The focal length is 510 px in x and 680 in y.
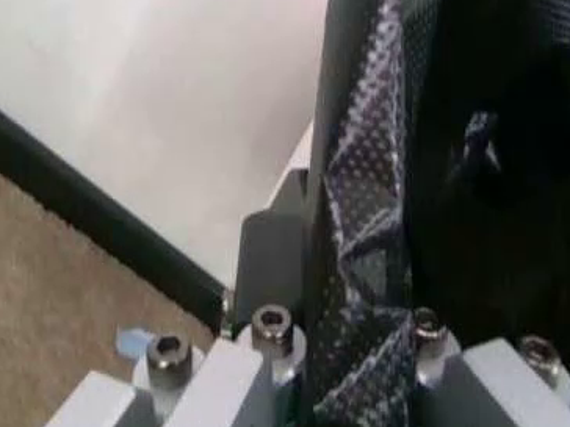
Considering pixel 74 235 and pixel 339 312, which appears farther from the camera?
pixel 74 235

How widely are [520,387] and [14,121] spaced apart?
43.7cm

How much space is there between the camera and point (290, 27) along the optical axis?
34.6 cm

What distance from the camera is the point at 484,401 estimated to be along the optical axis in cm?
7.6

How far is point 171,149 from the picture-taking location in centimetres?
42.2

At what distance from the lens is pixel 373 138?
9.0 cm

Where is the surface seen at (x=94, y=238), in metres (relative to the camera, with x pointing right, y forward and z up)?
(-0.184, 0.487, -0.018)

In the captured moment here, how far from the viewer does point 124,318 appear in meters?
0.49

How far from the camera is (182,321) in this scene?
534 mm

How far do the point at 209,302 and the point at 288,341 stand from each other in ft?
1.48

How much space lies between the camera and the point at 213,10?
0.34m

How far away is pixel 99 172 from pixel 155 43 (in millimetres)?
129

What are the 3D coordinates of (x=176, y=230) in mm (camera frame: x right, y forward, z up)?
(-104, 485, -12)

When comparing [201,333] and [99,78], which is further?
[201,333]

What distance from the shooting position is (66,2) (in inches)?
13.59

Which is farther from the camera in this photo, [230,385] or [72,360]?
[72,360]

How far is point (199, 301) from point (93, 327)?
0.11 m
